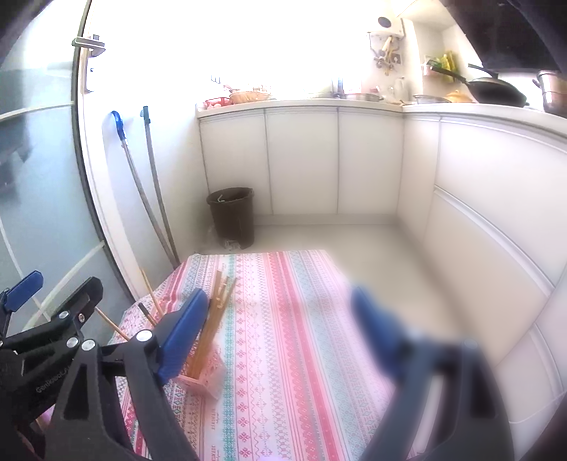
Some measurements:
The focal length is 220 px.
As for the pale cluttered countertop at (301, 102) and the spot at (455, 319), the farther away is the pale cluttered countertop at (301, 102).
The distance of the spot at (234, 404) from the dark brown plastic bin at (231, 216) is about 90.2 cm.
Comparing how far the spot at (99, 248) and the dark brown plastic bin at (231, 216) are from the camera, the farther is the dark brown plastic bin at (231, 216).
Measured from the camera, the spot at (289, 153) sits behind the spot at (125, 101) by 65.2 cm.
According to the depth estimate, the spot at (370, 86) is 131.0 cm from the camera.
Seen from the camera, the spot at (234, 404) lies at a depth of 27.5 cm.
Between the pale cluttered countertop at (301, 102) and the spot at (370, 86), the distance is 80.5 cm.
